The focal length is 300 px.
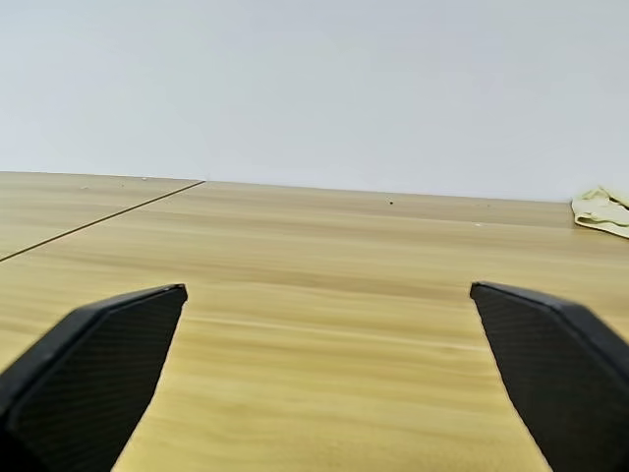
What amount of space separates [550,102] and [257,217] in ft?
1.790

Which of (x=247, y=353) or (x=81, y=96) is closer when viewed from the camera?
(x=247, y=353)

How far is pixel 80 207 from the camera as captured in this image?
477mm

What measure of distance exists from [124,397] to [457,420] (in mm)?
171

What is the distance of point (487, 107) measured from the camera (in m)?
0.531

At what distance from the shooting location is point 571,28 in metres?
0.470

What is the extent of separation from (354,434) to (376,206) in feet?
1.421

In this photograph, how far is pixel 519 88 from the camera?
1.689 ft

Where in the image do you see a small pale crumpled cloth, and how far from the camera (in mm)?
[601, 209], 513 mm

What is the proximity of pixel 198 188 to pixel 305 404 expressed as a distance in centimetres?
54.5

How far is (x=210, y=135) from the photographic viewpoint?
0.614 m

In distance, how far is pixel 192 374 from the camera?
0.190m

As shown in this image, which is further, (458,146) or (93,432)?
(458,146)

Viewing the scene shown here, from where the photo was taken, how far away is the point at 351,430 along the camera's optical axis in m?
0.160

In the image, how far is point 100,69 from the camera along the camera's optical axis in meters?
0.583

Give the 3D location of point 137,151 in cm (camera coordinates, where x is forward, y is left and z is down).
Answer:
(65.0, 39.6, -22.7)

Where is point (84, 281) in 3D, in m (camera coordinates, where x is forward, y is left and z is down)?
(0.284, 0.223, 0.024)

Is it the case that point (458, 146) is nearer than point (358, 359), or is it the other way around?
point (358, 359)
